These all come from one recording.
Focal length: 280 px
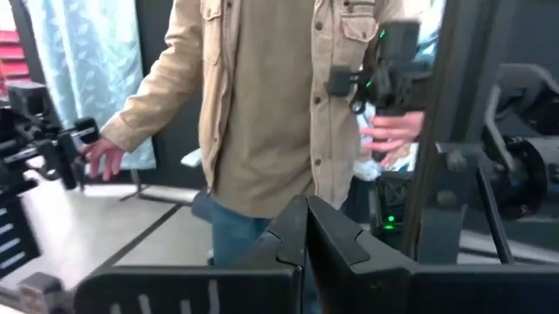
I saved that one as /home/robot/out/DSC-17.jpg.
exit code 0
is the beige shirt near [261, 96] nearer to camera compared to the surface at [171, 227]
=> Yes
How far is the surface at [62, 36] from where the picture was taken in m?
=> 1.85
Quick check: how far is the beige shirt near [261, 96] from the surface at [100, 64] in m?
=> 1.93
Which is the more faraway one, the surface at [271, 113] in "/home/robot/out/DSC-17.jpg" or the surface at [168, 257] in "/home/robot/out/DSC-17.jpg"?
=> surface at [168, 257] in "/home/robot/out/DSC-17.jpg"
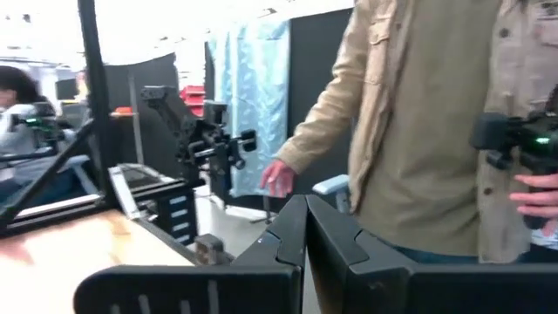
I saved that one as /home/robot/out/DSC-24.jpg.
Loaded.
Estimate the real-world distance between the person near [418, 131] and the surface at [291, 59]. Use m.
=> 1.85
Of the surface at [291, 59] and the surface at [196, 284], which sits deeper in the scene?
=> surface at [291, 59]
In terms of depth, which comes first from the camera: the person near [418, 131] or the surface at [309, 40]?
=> person near [418, 131]
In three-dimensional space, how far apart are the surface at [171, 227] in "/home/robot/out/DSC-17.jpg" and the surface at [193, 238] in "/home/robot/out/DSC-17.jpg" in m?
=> 0.24
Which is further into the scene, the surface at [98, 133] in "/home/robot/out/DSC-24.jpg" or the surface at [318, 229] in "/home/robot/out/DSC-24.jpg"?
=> surface at [98, 133] in "/home/robot/out/DSC-24.jpg"
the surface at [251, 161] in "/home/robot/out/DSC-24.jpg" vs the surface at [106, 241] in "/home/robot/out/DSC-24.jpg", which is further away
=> surface at [251, 161] in "/home/robot/out/DSC-24.jpg"
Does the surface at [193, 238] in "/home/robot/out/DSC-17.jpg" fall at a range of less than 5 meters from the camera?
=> Yes
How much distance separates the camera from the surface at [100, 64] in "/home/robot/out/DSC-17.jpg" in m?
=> 1.94
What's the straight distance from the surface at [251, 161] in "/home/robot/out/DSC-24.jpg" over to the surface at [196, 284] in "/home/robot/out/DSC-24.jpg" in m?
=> 2.50
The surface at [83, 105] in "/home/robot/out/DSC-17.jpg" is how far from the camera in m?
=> 2.01
